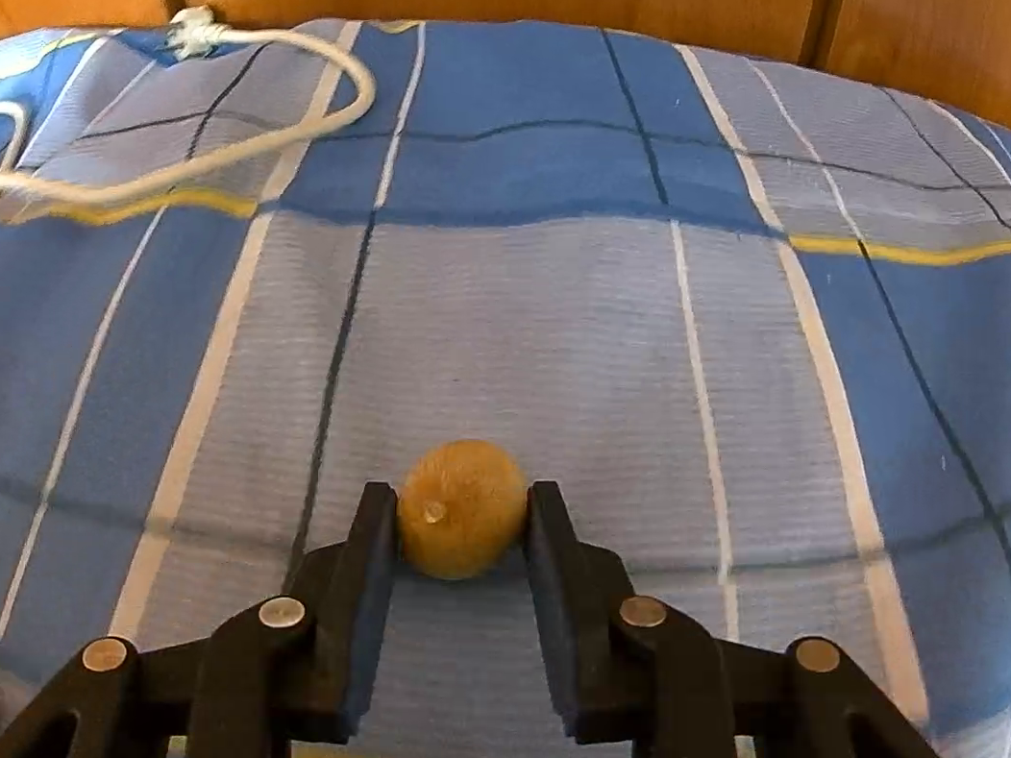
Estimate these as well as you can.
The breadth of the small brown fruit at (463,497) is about 2.4cm.
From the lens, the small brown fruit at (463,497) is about 10.6cm away.
